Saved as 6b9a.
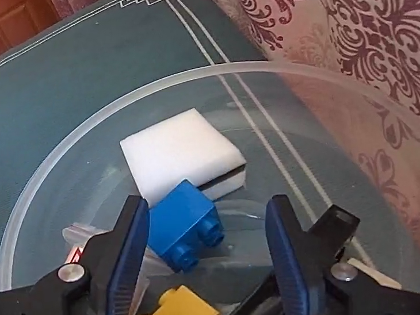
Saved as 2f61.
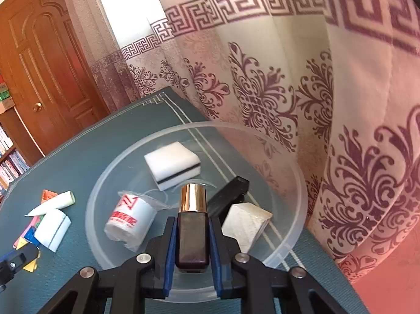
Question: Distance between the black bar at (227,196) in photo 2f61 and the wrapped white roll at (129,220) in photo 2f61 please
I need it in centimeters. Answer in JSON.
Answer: {"estimate_cm": 9.1}

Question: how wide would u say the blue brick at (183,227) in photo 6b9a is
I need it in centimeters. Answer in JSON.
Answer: {"estimate_cm": 3.2}

